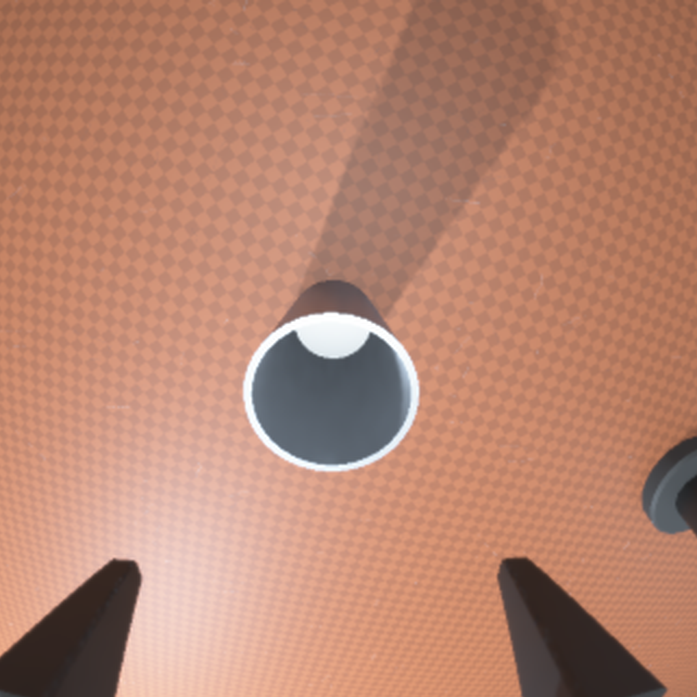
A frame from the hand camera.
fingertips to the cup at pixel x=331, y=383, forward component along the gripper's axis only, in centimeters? around 17.5 centimeters
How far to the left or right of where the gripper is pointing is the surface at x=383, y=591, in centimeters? 4.3 centimeters right
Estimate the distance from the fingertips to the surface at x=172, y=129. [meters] around 0.254 meters
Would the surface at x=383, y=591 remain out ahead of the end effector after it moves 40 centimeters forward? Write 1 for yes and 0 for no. 0
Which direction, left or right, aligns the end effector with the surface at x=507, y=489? right
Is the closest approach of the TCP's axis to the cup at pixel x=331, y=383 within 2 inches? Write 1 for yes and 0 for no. 1
